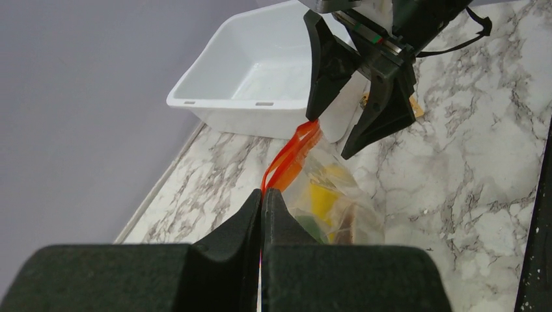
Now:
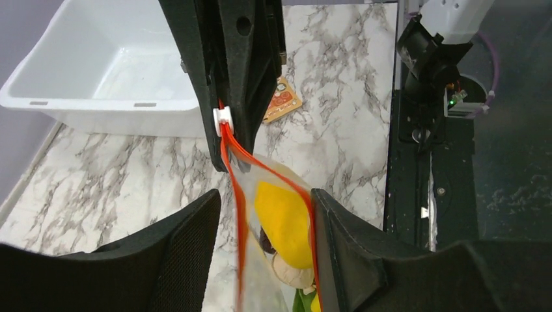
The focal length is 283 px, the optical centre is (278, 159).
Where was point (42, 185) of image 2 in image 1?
[183, 171]
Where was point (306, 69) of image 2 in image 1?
[433, 77]
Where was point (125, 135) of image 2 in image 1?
[248, 135]
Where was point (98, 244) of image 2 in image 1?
[212, 225]
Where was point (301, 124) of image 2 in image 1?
[419, 135]
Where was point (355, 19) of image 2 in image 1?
[506, 18]
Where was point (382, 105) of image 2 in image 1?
[537, 117]
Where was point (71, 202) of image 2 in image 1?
[200, 187]
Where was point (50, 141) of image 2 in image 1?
[194, 137]
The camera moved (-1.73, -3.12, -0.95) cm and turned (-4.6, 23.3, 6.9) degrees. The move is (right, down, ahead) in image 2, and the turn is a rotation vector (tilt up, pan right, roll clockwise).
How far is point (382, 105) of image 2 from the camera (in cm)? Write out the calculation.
Same point in image 1: (537, 117)
Lens distortion: small
Without the rotation = (537, 117) rotated by (4.6, -23.3, -6.9) degrees = (373, 86)
Shift in y = 86 − 105 = -19 px
Pixels from centre = 86 − 159 = -73 px
Depth = (focal length × move down − pixels from centre × move ahead) ÷ shift = (283 × (-3.12) − (-73) × (-0.95)) ÷ (-19) = (-882.96 − 69.35) ÷ (-19) = -952.31 ÷ (-19) = 50.1 cm
